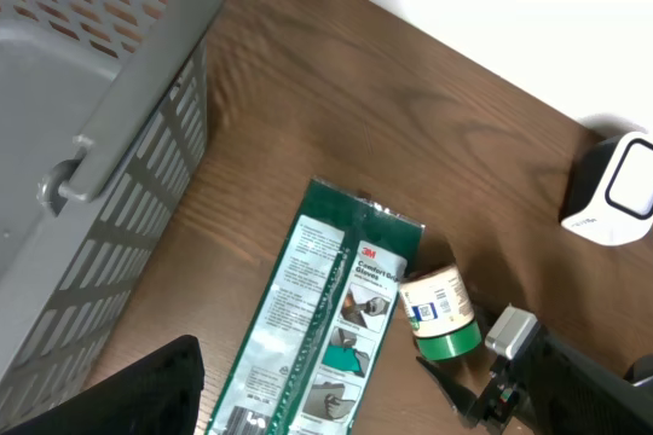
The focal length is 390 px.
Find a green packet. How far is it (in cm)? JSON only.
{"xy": [306, 358], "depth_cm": 39.3}
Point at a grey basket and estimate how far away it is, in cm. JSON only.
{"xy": [91, 132], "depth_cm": 13.6}
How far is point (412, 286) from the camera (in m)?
0.389
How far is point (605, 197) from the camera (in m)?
0.454
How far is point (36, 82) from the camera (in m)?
0.362
